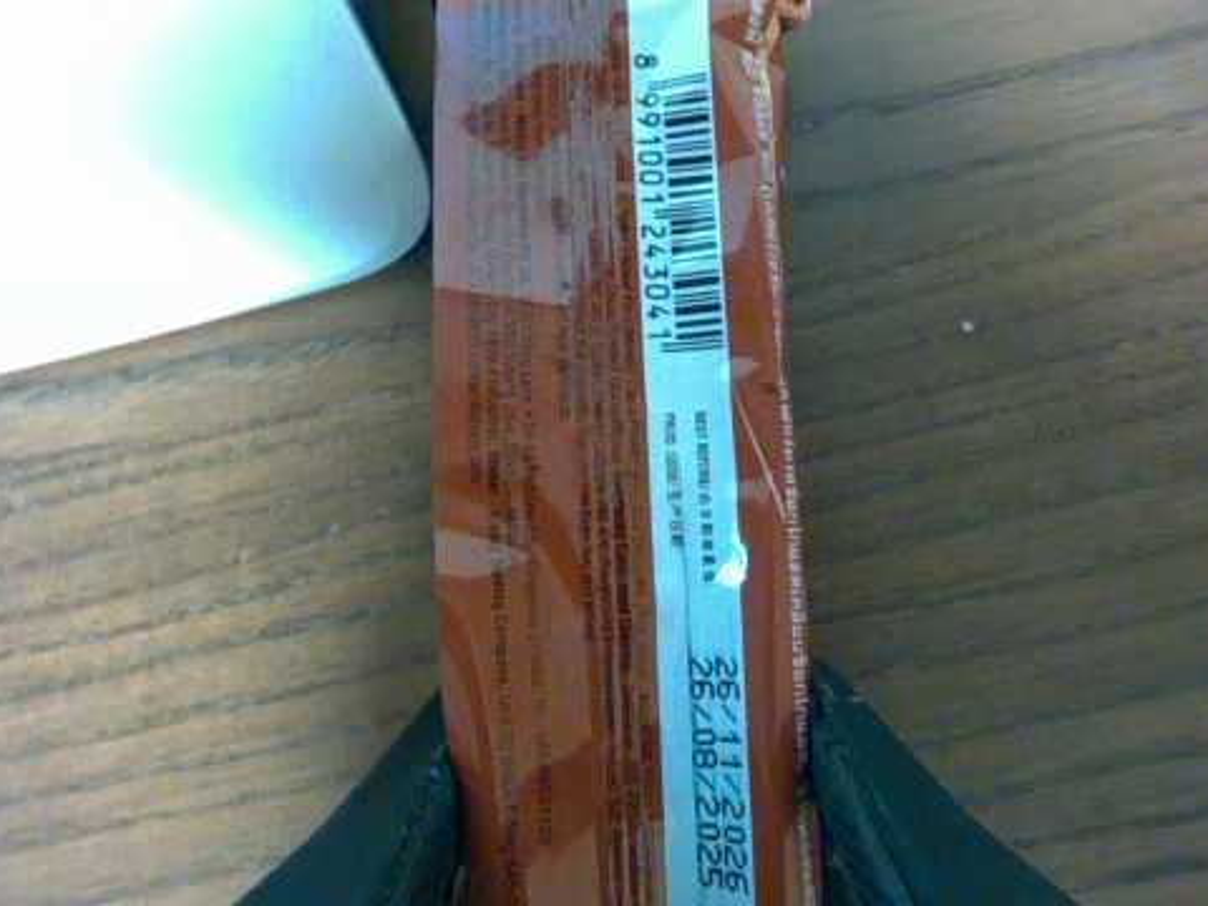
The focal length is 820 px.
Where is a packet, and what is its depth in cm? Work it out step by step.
Pixel: (617, 492)
Opposite edges: (437, 455), (794, 450)
Apparent span = sqrt((794 - 437)^2 + (455 - 450)^2) = 357 px
Real span: about 3.3 cm
Distance from the camera = focal length * real span / apparent span = 820 * 3.3 / 357 = 7.6 cm
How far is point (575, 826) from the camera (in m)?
0.07
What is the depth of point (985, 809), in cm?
9.7
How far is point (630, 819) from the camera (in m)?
0.07
